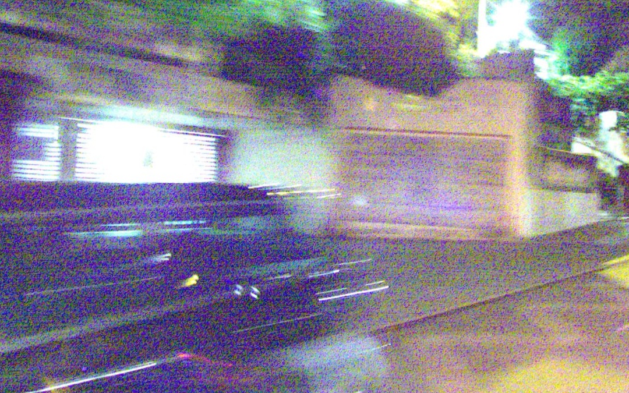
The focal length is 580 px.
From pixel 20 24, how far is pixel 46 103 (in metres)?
3.17

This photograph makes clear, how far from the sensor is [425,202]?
12507 mm

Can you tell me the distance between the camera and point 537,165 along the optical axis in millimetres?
12850

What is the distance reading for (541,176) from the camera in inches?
510

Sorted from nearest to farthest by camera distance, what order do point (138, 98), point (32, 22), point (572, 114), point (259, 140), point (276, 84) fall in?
point (32, 22)
point (138, 98)
point (276, 84)
point (259, 140)
point (572, 114)

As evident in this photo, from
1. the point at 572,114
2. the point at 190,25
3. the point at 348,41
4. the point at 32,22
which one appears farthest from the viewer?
the point at 572,114

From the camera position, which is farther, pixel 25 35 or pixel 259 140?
pixel 259 140

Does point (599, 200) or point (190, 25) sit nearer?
point (190, 25)

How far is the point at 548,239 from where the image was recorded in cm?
1251

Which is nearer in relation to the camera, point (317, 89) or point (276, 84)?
point (276, 84)

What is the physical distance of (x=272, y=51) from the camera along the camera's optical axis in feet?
40.5

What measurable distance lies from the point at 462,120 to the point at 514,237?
2.54m

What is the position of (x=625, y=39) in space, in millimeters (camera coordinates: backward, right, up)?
(-26195, 13460, 6624)

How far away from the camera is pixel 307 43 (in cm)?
1296

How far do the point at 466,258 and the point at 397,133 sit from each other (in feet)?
11.5

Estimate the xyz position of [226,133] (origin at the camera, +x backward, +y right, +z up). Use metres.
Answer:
(-14.80, -2.29, 1.57)

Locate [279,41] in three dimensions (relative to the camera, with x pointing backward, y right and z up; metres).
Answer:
(-12.34, -0.77, 3.23)

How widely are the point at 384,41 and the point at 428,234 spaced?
404 cm

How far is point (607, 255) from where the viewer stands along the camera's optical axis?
10635mm

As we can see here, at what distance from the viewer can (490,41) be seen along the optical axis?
22.8 meters

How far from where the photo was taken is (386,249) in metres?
10.6

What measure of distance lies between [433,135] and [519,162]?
181 cm

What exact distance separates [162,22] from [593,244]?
34.0ft
